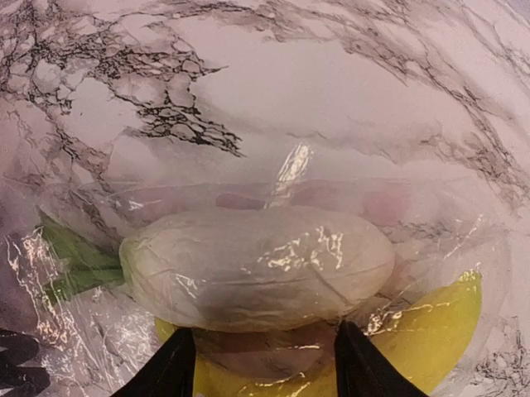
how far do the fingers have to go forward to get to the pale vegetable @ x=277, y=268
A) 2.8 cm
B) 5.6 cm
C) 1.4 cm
A) 2.8 cm

